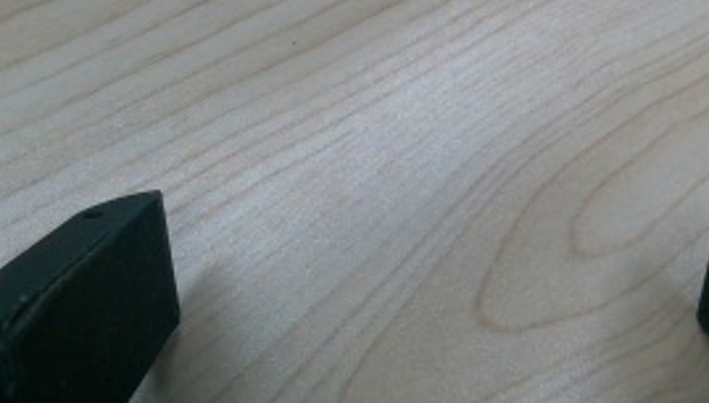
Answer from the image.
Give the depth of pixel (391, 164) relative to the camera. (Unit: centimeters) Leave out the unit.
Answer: 11.7
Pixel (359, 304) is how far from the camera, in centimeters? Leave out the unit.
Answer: 10.5
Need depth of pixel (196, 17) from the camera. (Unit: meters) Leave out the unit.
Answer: 0.136
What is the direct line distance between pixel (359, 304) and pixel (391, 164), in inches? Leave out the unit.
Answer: 1.2
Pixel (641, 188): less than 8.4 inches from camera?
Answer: yes
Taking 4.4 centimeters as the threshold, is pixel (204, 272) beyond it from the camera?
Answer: yes
